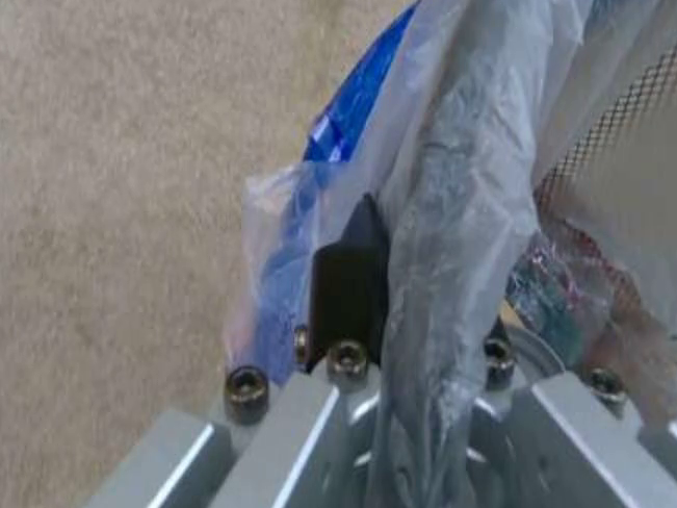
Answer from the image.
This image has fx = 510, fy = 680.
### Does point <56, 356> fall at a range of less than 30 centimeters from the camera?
No

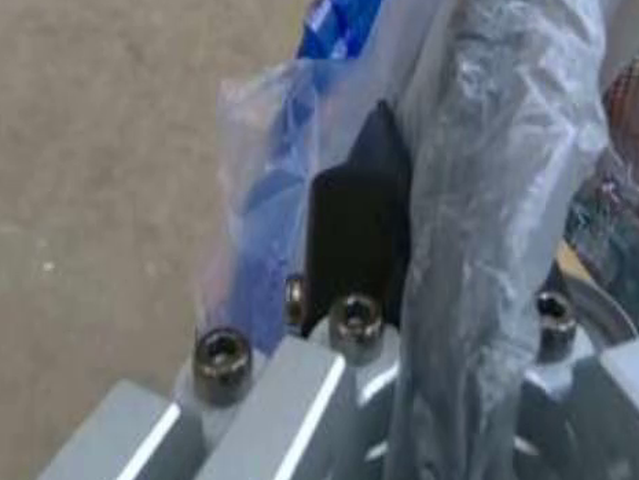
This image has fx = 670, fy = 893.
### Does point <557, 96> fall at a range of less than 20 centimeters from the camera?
Yes

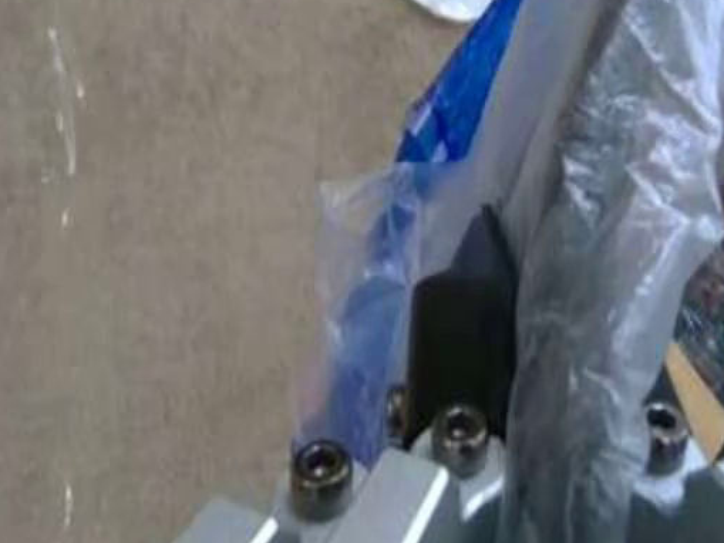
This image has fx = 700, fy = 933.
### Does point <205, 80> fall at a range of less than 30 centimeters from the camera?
No

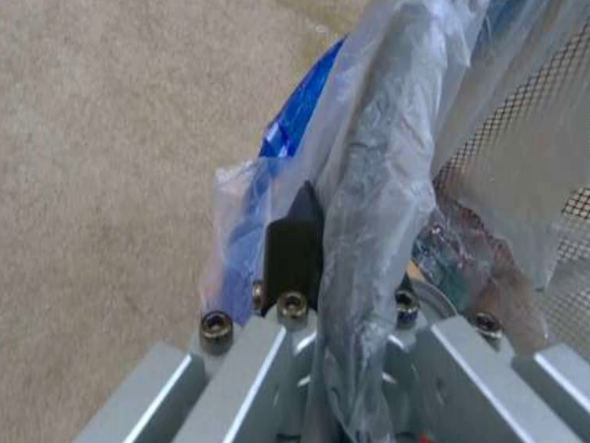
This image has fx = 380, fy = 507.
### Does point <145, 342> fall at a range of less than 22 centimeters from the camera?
No

